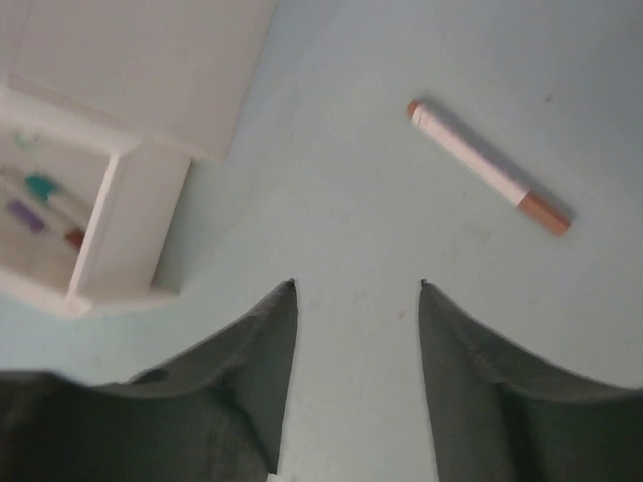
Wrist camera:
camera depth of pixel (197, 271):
0.326 meters.
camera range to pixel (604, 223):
0.239 meters.
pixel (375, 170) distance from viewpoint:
0.287 meters.
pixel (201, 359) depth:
0.084 meters.
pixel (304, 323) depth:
0.297 meters.
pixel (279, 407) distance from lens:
0.113 meters.
